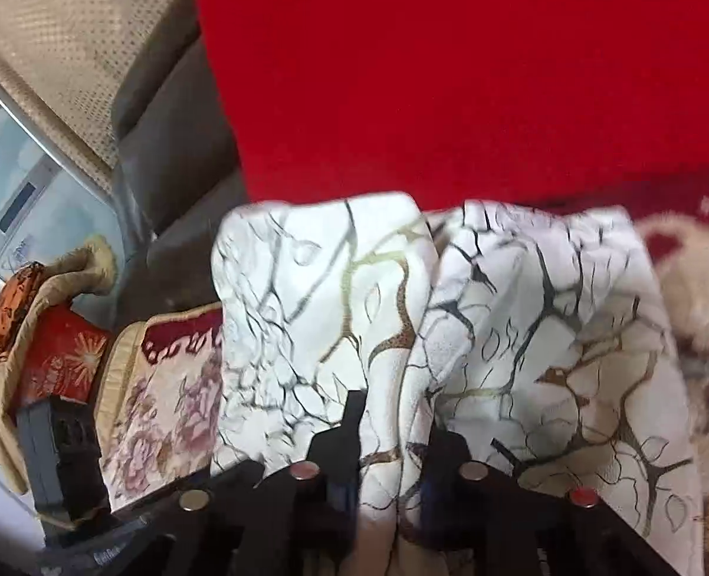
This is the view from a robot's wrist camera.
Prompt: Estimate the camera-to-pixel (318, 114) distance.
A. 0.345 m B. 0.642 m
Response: A.

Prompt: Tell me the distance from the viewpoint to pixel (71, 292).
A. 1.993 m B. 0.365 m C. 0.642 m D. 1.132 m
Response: C.

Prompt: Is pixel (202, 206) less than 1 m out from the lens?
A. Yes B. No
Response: A.

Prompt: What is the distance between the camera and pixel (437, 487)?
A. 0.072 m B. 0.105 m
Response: A.

